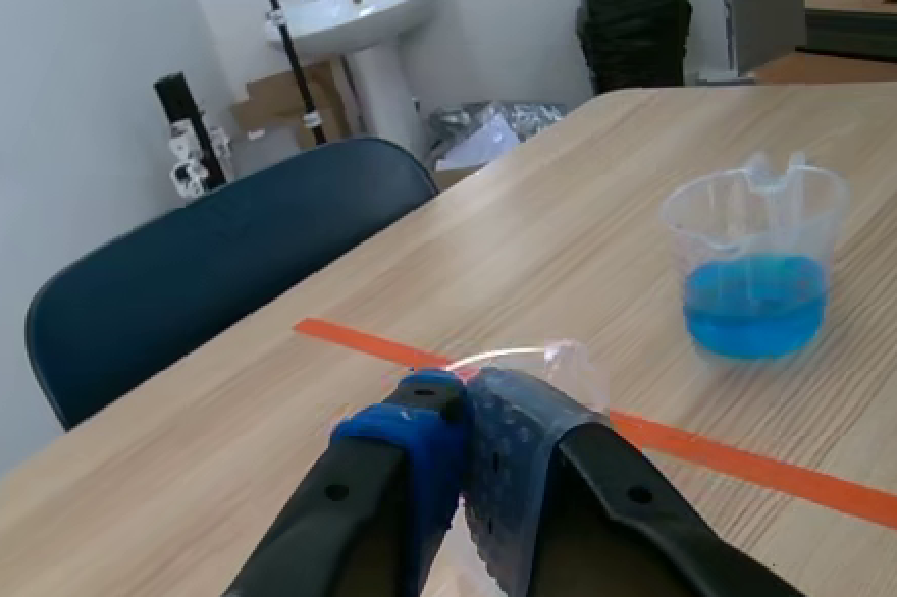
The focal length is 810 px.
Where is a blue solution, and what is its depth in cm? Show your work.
Position in the image: (755, 306)
Endpoints: (686, 306), (824, 306)
Size in the image = 824 - 686 = 138 px
Real size ≈ 7.3 cm
Distance = focal length · real size / size in the image = 810 · 7.3 / 138 = 42.8 cm
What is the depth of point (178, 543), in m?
0.482
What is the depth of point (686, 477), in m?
0.404
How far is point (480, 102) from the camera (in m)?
2.519
